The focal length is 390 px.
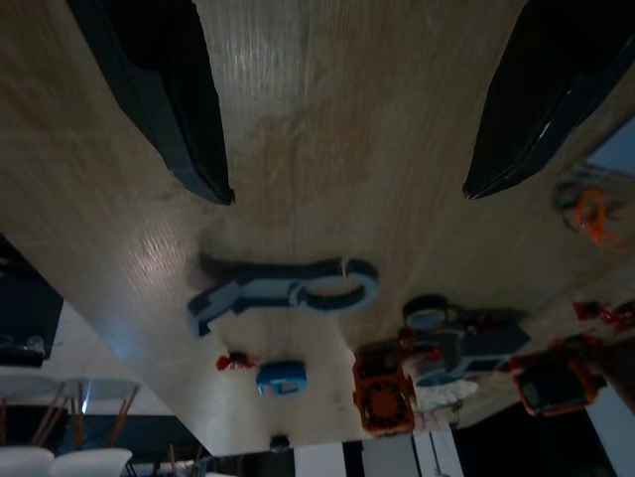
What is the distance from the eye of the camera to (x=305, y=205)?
0.239 metres

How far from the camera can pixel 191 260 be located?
275mm

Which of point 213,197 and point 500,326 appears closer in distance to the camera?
point 213,197

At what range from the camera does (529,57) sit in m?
0.076

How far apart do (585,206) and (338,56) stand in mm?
211

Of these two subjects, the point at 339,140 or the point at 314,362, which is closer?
the point at 339,140

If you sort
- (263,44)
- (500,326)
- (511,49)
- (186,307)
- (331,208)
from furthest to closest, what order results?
(500,326) → (186,307) → (331,208) → (263,44) → (511,49)

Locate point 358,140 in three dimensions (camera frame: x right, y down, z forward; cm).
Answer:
(2.1, -5.4, 20.2)

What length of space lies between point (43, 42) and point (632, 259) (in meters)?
0.444

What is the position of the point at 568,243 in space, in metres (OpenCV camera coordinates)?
(0.200, -0.002, 0.310)

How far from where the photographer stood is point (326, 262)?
294 mm

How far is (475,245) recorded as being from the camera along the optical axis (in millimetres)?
298

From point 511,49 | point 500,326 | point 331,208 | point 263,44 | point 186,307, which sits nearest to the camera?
point 511,49

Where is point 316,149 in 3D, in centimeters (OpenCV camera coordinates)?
(-0.1, -5.0, 20.3)

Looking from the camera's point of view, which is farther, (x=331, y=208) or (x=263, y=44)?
(x=331, y=208)

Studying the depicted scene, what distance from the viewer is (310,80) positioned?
17.0 centimetres

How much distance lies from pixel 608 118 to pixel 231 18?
0.196m

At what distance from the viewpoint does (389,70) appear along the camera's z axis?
0.170m

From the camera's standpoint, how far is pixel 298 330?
39.7 cm

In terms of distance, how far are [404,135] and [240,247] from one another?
0.131 meters

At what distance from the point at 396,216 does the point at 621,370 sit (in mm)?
510

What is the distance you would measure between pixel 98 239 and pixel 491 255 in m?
0.286

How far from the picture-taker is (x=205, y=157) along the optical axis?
8.5cm
